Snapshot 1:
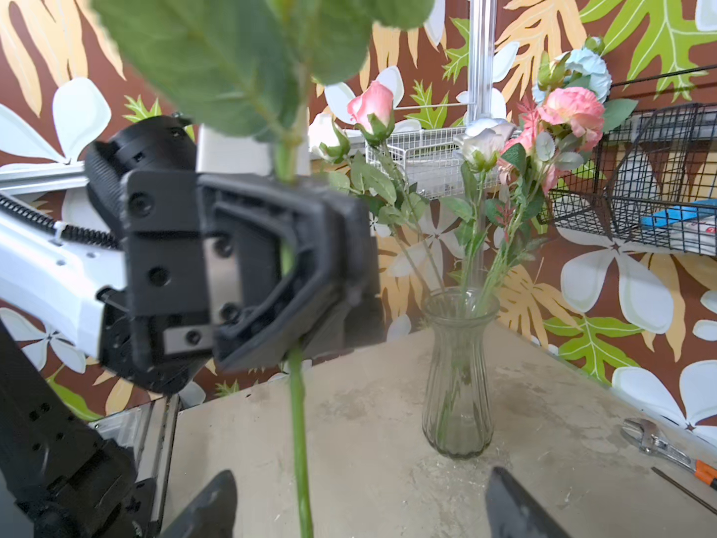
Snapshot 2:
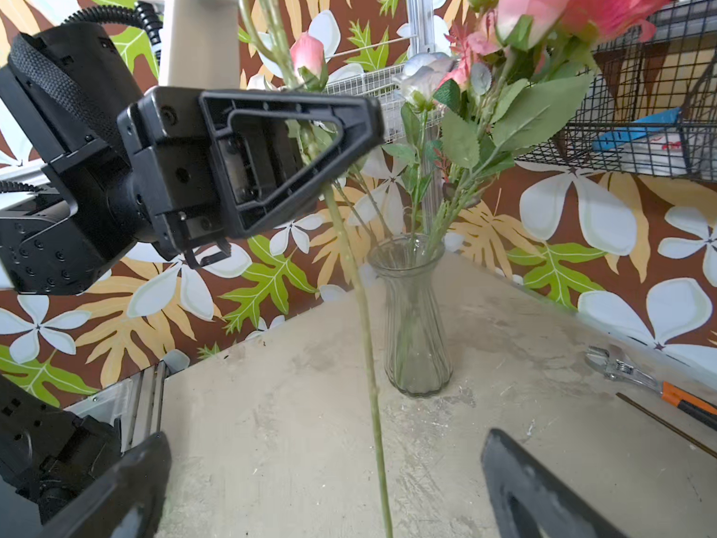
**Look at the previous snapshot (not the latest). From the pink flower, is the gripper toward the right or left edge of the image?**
left

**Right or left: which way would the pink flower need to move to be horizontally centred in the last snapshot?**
left

